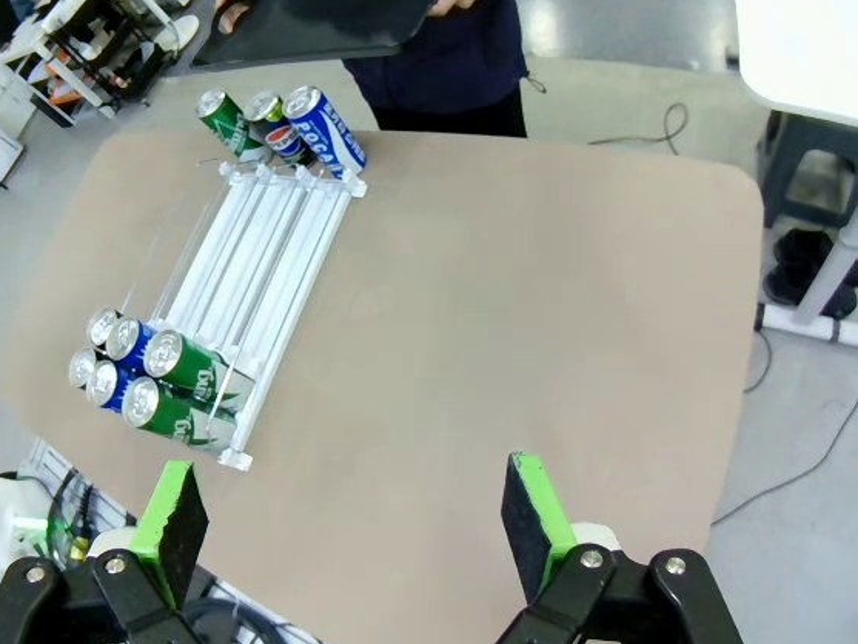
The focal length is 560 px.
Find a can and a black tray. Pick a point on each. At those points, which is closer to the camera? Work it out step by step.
Can: pixel (322, 128), depth: about 64.3 cm
Black tray: pixel (356, 0), depth: about 58.1 cm
Comparison: 58.1 < 64.3
Closer: black tray
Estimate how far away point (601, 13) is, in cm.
182.3
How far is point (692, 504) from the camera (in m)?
0.40
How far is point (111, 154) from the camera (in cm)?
105.0
